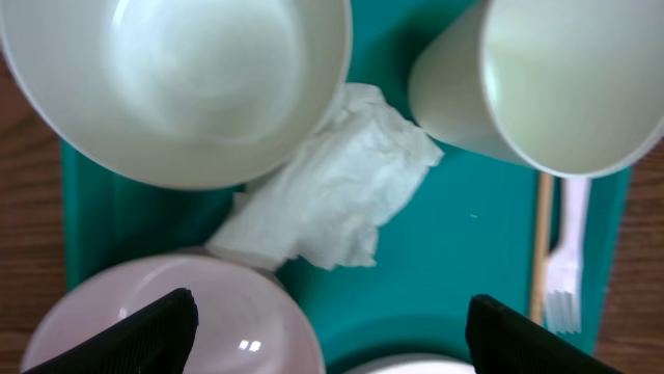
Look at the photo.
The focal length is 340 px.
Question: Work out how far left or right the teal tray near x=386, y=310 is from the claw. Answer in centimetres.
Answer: Right 3.3 centimetres

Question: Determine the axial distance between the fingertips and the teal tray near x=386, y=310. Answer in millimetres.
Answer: ~79 millimetres

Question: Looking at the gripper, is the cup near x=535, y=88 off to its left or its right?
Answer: Right

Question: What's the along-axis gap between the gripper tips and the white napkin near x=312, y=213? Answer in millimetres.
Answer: ~65 millimetres

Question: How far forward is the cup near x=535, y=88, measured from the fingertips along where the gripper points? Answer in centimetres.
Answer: ~9.6 centimetres

